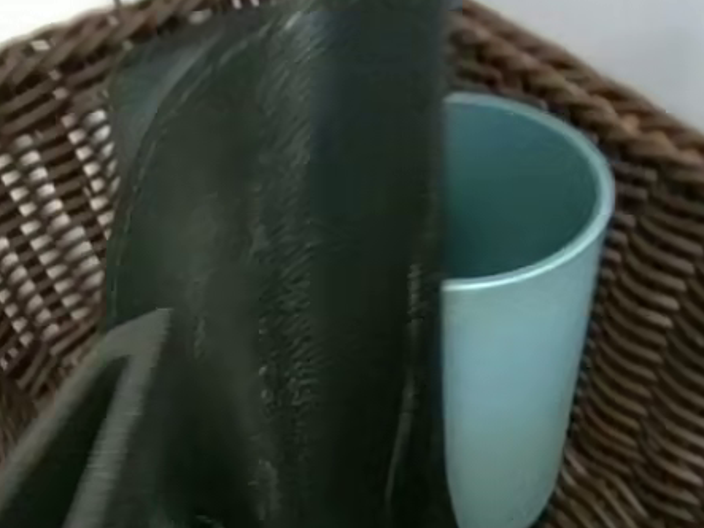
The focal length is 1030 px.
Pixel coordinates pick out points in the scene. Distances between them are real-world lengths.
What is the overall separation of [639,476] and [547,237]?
0.285ft

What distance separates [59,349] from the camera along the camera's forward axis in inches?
13.05

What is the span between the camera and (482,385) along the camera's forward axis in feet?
0.742

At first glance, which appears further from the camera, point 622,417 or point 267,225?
point 622,417

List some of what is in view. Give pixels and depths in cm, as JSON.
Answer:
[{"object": "cup", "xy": [520, 283], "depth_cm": 20.9}, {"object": "black wallet", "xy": [299, 412], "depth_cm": 15.9}]

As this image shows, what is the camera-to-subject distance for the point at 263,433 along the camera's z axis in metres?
0.159

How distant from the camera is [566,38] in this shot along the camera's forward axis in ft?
0.974

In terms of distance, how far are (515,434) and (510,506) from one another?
1.29 inches

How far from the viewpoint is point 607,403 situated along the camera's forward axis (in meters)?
0.295

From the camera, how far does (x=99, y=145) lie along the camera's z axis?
1.075ft

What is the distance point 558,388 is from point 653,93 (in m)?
0.086

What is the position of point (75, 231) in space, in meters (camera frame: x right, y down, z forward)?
(-0.088, -0.010, 0.333)

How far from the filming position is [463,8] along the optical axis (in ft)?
1.019

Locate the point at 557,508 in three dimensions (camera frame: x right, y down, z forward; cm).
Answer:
(6.0, 7.2, 29.5)

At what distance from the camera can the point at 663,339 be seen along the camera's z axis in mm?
272

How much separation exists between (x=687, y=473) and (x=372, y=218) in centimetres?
16.1
